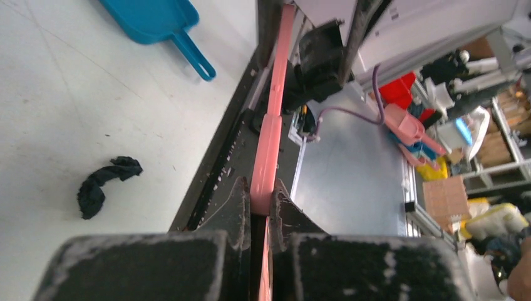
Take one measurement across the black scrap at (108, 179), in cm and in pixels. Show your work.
True size ≈ 6.1 cm
Edges: (79, 206), (132, 158)
Apparent size = √((132 − 79)² + (206 − 158)²) = 72 px
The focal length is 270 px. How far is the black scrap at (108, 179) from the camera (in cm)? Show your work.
Depth = focal length × true size / apparent size = 270 × 6.1 / 72 = 22.9 cm
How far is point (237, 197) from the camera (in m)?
0.108
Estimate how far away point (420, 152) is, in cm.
80.2
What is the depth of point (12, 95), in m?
0.228
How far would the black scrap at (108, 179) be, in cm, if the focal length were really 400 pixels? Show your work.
Depth = focal length × true size / apparent size = 400 × 6.1 / 72 = 33.9 cm
